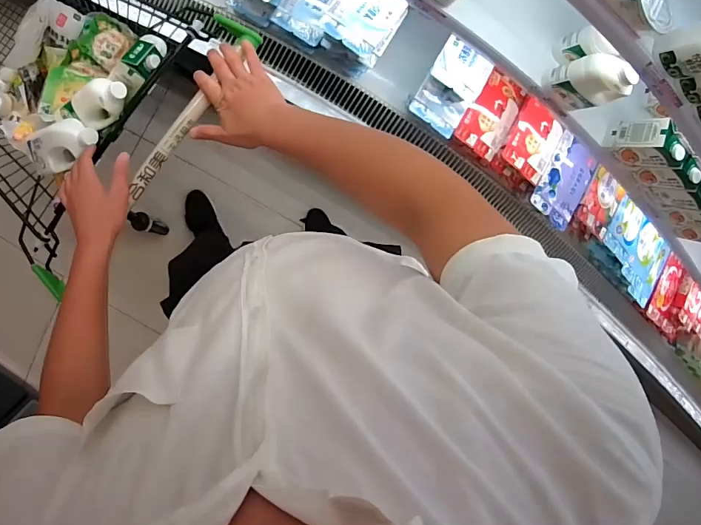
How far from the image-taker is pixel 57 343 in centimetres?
47.6

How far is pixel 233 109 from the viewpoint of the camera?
0.602 m

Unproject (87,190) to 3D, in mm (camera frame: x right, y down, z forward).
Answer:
(-378, -107, 581)

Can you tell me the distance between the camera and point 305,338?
32.4cm

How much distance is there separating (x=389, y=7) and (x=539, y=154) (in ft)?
1.695

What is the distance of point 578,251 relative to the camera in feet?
4.663

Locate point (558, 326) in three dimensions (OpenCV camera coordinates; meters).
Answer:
(0.137, 0.040, 0.273)

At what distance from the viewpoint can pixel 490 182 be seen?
128.8 centimetres

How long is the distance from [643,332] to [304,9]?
1.643 m

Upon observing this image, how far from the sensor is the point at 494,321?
0.978 ft

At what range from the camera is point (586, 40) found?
2.542ft

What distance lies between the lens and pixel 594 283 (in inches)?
60.29

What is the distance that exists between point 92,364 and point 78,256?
0.168m

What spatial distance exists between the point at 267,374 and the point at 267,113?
0.394 metres

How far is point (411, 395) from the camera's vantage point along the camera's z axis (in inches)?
9.79

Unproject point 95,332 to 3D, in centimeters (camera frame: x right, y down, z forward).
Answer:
(-32.0, 9.4, 51.5)

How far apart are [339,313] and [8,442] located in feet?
1.096

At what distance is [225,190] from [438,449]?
1506 millimetres
